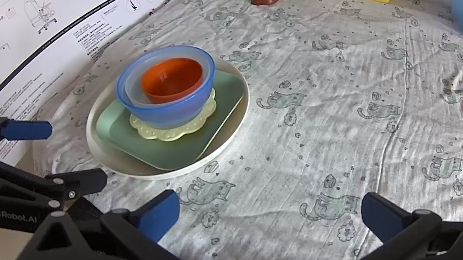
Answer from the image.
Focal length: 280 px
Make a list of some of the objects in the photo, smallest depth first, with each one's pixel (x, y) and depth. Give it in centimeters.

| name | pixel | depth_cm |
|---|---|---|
| white round plate | [112, 157] | 24.9 |
| blue bowl | [176, 113] | 25.4 |
| pale yellow scalloped plate | [146, 131] | 27.0 |
| green rectangular tray | [113, 126] | 28.6 |
| orange-red bowl | [168, 80] | 30.1 |

